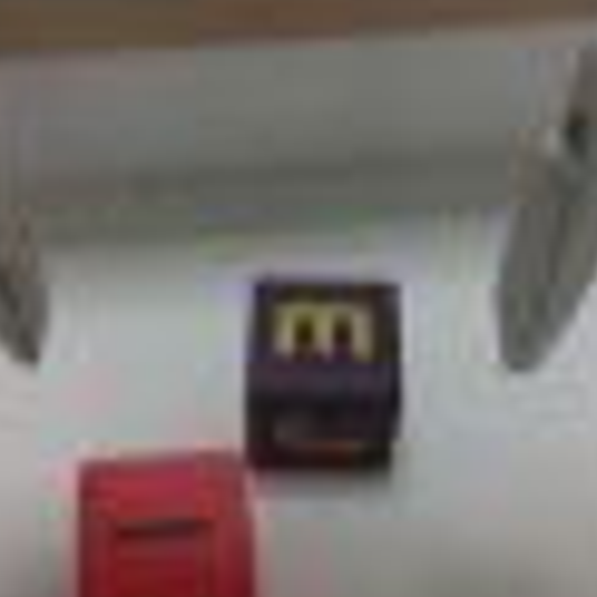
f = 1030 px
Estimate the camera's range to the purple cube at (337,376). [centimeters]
22.4 cm
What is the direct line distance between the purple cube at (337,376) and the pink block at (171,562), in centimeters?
5.6 cm
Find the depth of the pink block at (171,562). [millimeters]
191 mm
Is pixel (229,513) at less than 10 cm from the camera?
No
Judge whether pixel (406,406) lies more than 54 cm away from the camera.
No
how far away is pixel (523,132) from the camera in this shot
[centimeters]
30.5 cm
